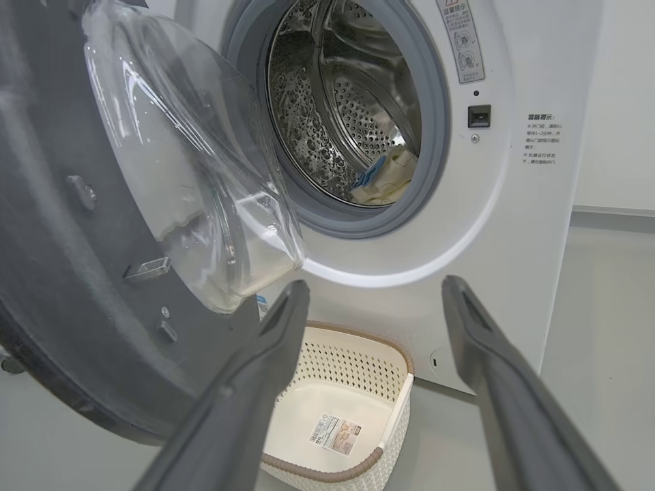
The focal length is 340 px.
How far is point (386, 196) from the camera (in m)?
0.628
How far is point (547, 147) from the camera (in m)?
0.300
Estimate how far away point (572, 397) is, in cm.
55.1
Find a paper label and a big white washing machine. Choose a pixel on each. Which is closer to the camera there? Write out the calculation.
Paper label: pixel (336, 432), depth ≈ 54.9 cm
Big white washing machine: pixel (442, 79), depth ≈ 32.5 cm
Comparison: 32.5 < 54.9
Closer: big white washing machine
